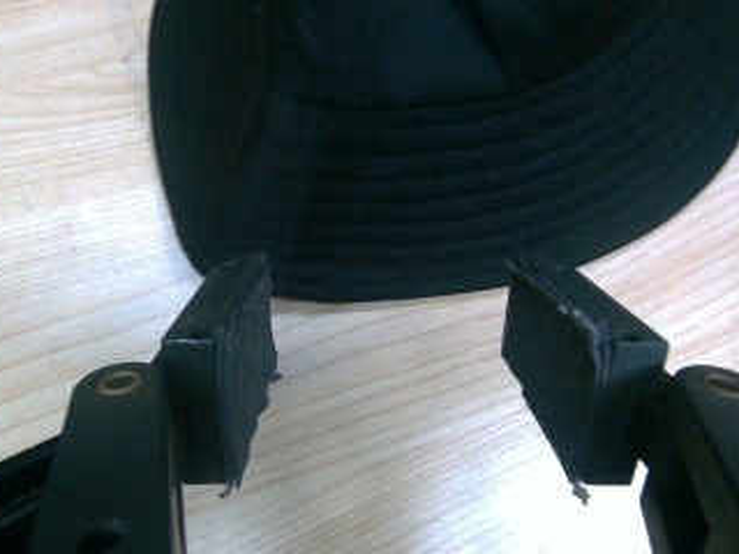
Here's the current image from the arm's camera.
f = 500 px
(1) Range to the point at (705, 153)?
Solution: 21 centimeters
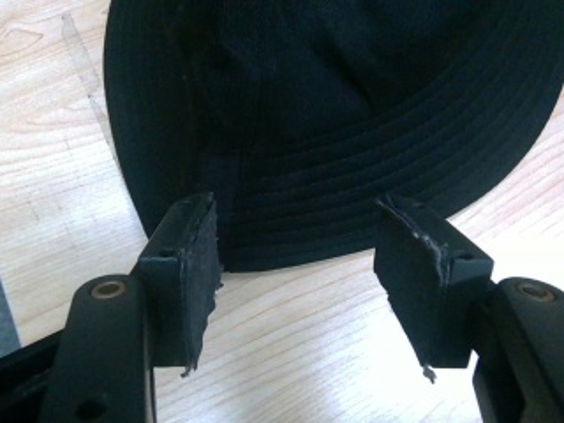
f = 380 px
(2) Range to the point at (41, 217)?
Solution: 20 centimeters
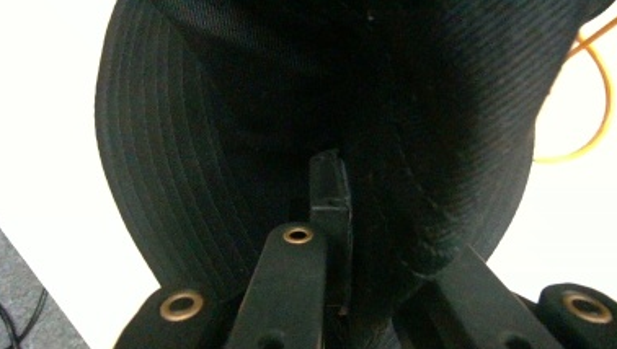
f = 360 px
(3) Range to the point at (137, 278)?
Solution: 28 centimeters
